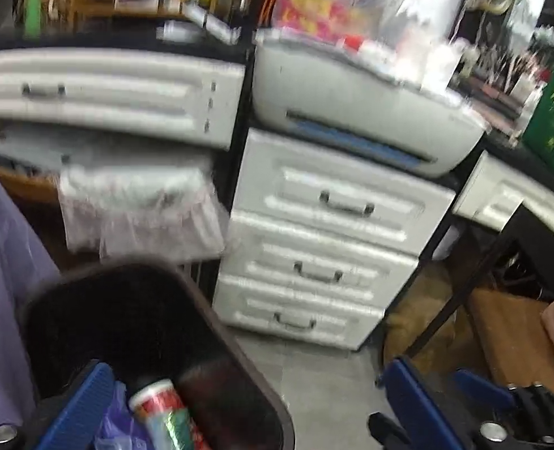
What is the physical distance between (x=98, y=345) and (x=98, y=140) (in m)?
0.576

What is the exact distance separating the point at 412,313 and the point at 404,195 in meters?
0.410

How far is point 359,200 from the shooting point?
671mm

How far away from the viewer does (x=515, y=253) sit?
1056 millimetres

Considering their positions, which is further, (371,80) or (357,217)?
(357,217)

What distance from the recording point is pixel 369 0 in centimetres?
59.1

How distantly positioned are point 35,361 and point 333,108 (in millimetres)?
543

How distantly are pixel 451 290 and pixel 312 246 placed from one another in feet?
1.856

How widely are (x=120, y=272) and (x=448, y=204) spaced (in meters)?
0.614

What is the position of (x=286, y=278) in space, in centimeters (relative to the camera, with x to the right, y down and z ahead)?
(2.2, 12.3, 79.1)

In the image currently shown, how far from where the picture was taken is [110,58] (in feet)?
1.697

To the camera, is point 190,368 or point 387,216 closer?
point 190,368

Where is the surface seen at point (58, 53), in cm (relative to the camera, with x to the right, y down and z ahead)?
(-40.0, -34.1, 50.6)

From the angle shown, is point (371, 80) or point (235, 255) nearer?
point (371, 80)

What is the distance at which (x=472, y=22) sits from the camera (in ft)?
2.377

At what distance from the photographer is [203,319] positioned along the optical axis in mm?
352

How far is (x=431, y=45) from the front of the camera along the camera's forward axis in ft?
1.526

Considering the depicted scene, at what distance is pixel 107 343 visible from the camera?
0.420m

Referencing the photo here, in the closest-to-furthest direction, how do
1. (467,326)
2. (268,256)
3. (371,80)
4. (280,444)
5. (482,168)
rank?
1. (280,444)
2. (371,80)
3. (482,168)
4. (268,256)
5. (467,326)

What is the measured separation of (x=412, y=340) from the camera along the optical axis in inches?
34.23

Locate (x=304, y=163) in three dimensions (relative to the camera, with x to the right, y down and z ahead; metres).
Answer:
(0.051, -0.114, 0.633)

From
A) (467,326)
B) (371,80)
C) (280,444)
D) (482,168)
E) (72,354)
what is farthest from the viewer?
(467,326)

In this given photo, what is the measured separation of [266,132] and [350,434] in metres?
0.770
